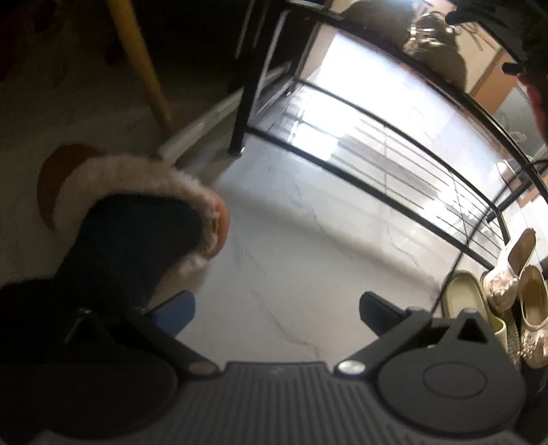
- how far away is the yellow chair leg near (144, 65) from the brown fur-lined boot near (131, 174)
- 18.7 centimetres
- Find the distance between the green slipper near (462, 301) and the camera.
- 36.0 centimetres
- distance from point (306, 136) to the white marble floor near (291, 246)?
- 26.8 centimetres
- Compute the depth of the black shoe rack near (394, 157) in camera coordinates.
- 57.7 centimetres
